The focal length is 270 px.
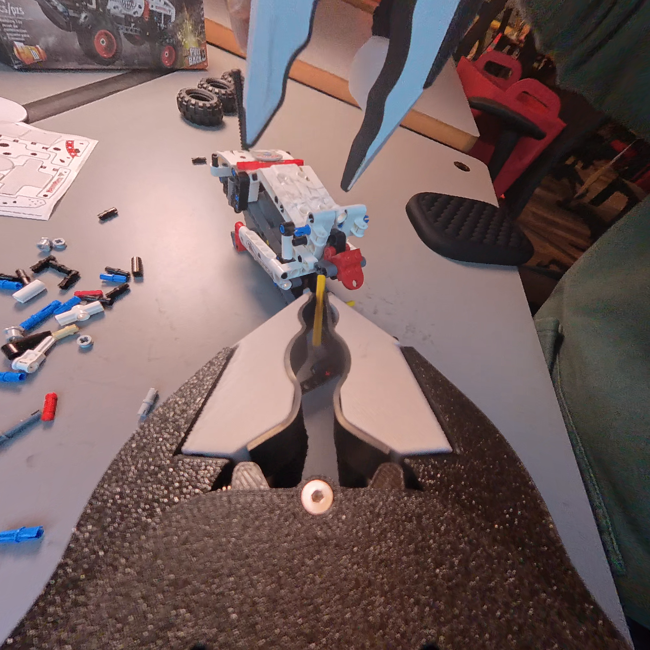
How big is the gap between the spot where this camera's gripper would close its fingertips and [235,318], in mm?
96

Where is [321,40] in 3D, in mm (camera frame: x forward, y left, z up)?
(673, 9, 703)

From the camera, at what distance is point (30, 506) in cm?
12.9

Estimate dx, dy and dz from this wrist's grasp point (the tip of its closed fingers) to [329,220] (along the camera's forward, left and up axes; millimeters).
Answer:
(8, -3, 47)

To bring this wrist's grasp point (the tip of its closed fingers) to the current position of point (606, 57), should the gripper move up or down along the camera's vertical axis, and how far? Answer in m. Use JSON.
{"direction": "up", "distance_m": 0.198}

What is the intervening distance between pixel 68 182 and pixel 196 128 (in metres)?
0.182

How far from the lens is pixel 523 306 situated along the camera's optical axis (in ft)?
1.079

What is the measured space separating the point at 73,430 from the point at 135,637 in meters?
0.160

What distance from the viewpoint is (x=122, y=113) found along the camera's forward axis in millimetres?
333

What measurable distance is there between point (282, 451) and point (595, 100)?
0.395 metres

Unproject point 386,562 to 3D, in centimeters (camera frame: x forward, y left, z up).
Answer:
(4.4, -1.0, -3.8)

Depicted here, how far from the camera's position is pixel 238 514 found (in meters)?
0.050

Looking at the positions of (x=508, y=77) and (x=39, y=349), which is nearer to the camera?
(x=39, y=349)

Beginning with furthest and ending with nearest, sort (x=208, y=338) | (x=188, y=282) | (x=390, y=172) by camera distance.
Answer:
(x=390, y=172), (x=188, y=282), (x=208, y=338)

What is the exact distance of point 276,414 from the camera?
0.072 metres

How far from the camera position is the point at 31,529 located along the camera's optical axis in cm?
12.2

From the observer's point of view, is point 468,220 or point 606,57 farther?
point 468,220

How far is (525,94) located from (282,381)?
3.983ft

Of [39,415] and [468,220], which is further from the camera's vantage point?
[468,220]

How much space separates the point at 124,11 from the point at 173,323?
0.459 m

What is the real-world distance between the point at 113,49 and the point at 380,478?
59.2 centimetres

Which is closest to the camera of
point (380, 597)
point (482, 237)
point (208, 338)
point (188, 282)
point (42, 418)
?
point (380, 597)

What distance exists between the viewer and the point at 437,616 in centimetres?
3.9

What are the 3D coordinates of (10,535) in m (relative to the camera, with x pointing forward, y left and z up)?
(0.120, 0.138, -0.092)

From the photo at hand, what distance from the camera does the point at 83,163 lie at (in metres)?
0.267

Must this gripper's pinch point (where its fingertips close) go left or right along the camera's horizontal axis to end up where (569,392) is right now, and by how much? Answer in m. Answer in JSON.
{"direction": "right", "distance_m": 0.224}

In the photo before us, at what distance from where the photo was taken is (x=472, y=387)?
0.240 meters
